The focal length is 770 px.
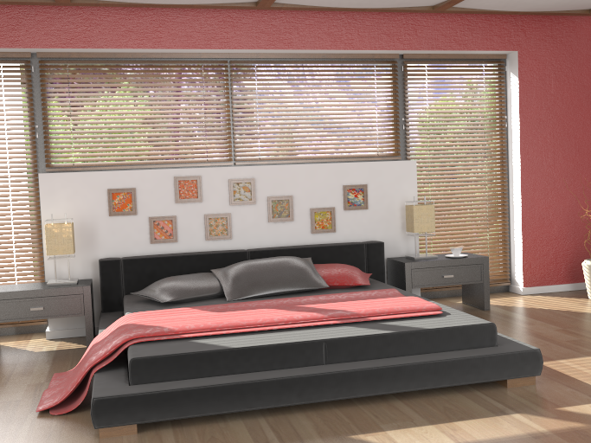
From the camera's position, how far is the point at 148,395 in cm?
338

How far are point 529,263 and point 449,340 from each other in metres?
3.04

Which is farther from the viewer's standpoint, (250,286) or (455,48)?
(455,48)

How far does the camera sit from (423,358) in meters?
3.74

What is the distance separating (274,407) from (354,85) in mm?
3471

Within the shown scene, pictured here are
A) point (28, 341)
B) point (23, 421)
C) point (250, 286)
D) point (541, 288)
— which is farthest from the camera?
point (541, 288)

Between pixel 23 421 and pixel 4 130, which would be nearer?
pixel 23 421

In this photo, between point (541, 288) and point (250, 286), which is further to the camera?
point (541, 288)

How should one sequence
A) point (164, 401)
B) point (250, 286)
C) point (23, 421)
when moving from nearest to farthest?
point (164, 401), point (23, 421), point (250, 286)

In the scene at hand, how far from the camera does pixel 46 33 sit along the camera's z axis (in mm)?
5633

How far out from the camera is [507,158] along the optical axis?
6747 millimetres

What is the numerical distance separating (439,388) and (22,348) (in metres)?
3.01

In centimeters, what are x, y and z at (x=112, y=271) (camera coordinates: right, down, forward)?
(-131, 36, 554)

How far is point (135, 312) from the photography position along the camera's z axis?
15.1ft

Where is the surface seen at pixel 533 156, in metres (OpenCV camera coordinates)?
(2.06, -0.57, 6.58)

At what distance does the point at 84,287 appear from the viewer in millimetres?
5248

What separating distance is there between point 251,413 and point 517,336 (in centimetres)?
216

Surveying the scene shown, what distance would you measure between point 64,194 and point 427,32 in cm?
314

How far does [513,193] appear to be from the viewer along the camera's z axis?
6690 millimetres

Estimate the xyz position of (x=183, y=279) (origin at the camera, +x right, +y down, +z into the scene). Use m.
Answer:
(-0.74, 0.39, 5.16)

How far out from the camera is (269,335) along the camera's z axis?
388 cm

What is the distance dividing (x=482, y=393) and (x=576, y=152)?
362cm

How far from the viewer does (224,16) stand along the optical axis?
5.92 m
